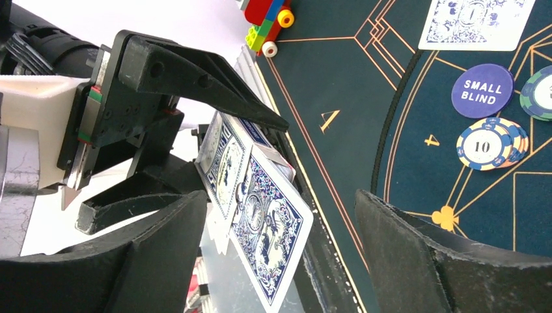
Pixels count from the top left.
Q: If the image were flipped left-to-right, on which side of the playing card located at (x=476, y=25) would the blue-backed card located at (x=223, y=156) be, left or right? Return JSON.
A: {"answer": "right"}
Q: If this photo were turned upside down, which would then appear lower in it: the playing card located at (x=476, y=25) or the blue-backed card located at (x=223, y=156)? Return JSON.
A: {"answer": "the playing card"}
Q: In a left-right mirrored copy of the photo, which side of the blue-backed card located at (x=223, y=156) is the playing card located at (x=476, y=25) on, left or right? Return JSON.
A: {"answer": "left"}
